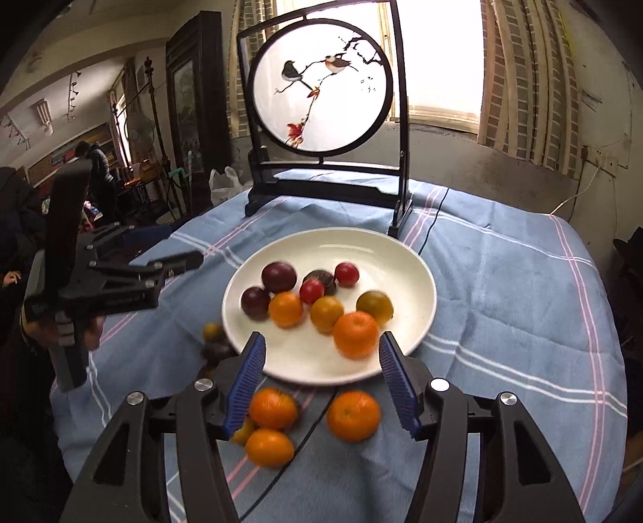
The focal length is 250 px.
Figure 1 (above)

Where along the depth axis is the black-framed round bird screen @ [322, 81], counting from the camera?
Looks like 35.5 centimeters.
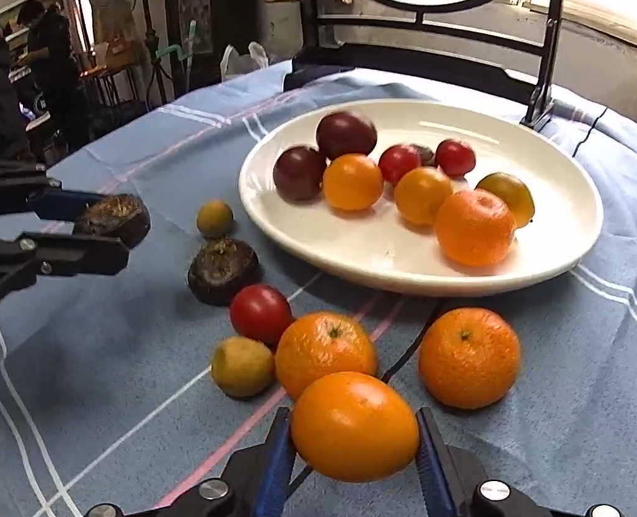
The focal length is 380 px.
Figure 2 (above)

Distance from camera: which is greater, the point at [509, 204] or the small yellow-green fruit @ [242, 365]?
That's the point at [509, 204].
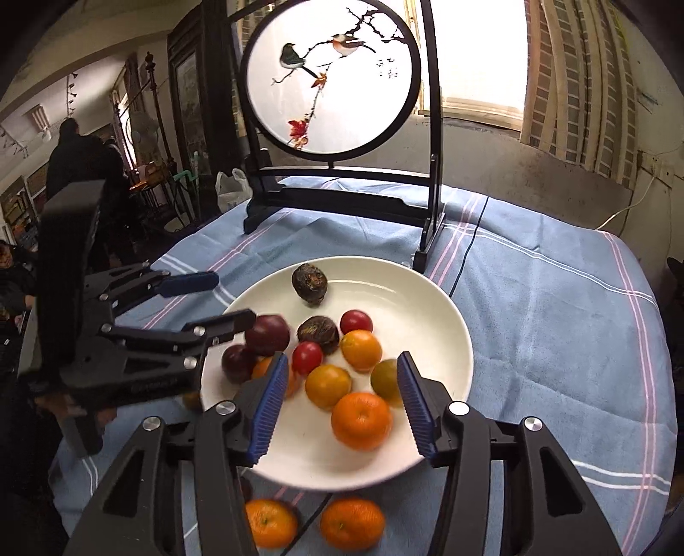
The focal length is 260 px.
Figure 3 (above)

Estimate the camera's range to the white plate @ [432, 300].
About 26.2 centimeters.
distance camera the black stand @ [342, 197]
Maybe 42.2 centimeters.
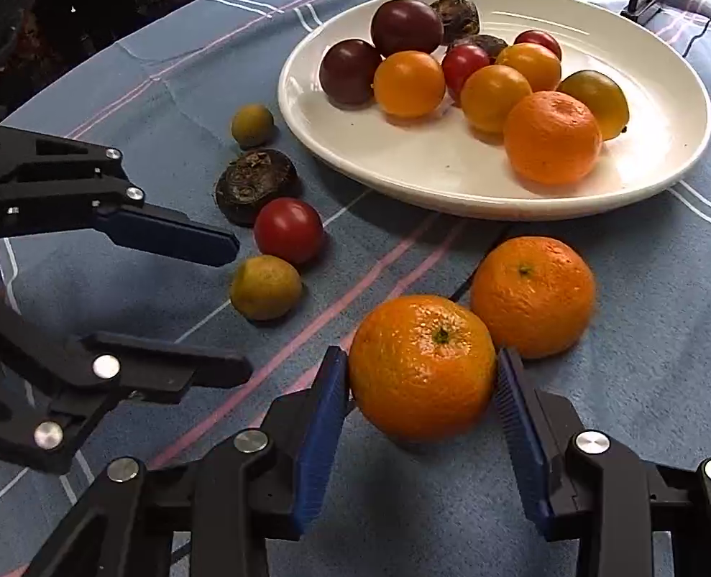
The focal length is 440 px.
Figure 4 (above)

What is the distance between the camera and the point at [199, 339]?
The camera is 17.9 centimeters from the point at [199, 339].
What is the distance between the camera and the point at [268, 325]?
Its depth is about 17.9 centimeters.
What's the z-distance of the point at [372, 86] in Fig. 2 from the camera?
I'd say 49.7 centimeters.
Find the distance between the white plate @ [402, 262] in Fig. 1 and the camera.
I'd say 32.5 centimeters.
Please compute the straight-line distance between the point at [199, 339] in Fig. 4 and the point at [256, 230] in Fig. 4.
Around 5.2 centimeters, point to point.
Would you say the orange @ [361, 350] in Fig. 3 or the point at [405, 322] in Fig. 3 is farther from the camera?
The farther one is the point at [405, 322] in Fig. 3.
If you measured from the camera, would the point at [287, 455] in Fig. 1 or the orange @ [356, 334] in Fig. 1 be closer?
It's the point at [287, 455] in Fig. 1.
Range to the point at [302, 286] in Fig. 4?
Somewhere near 17.7 centimeters.
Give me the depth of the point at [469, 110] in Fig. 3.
It's 71.2 centimeters away.
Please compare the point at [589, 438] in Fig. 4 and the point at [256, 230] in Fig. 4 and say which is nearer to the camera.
The point at [589, 438] in Fig. 4 is closer.
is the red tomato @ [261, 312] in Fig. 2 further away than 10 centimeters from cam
yes
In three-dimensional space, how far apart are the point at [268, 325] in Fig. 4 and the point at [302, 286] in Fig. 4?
Straight line: 2.1 centimeters.
